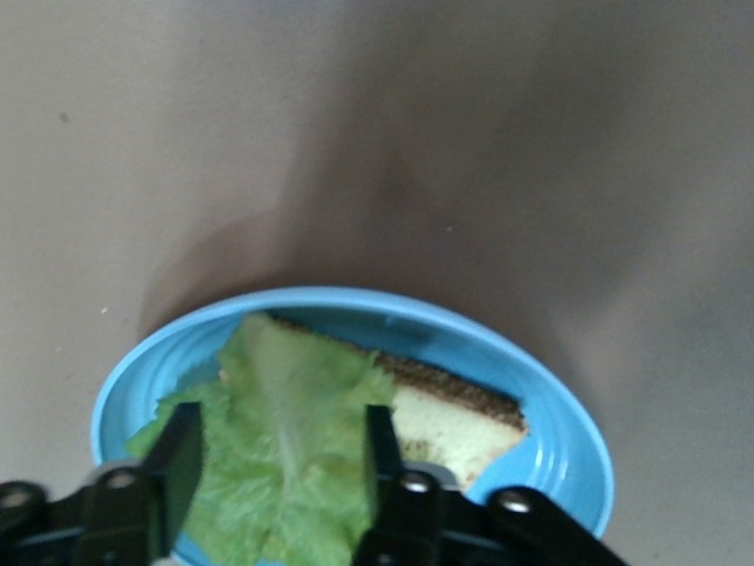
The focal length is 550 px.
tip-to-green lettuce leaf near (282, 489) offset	left by 4 millimeters, down by 40 millimeters, forward by 36 millimeters
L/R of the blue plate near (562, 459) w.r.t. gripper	right
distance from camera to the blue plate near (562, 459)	202 millimeters
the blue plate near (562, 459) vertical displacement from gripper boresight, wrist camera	down by 28 millimeters
